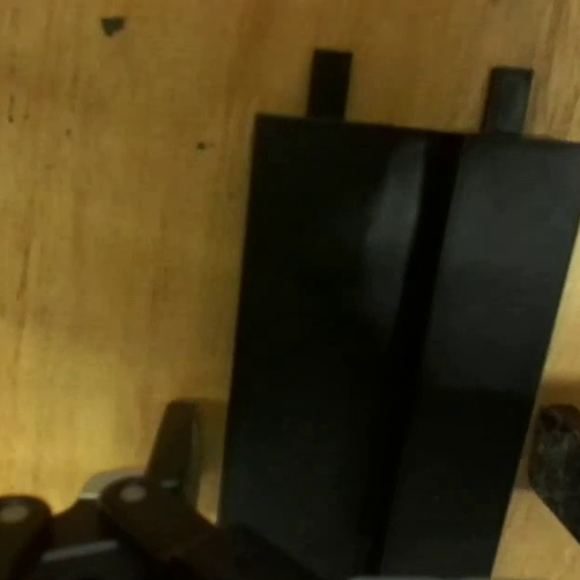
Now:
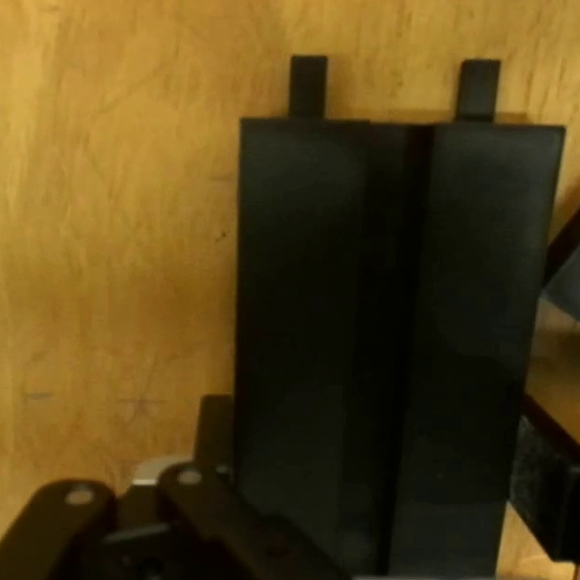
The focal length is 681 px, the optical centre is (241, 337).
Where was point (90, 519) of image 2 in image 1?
on the gripper
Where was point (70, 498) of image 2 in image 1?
on the gripper
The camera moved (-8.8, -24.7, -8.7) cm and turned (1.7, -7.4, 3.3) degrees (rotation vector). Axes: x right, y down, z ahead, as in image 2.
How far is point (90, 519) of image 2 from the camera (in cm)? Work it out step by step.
Same point in image 1: it moves with the camera, so can't triangulate
Estimated depth ~ 10.7 cm
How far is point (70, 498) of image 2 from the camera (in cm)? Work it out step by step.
Same point in image 1: it moves with the camera, so can't triangulate
Estimated depth ~ 11.2 cm
